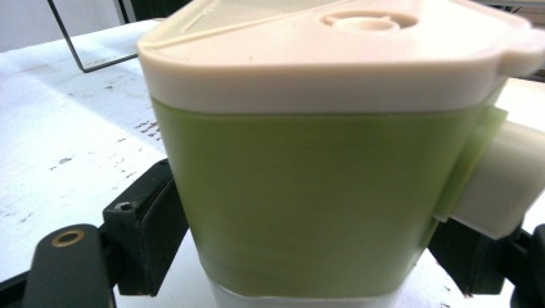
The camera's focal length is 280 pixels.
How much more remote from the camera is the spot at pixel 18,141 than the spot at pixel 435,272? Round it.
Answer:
11 cm
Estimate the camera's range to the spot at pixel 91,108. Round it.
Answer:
29 cm
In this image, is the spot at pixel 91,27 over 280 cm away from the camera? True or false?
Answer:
false
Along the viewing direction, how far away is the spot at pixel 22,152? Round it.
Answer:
24 cm
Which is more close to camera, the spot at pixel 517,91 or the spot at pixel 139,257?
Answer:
the spot at pixel 139,257
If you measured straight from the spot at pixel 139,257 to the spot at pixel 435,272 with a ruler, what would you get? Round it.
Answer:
14 cm
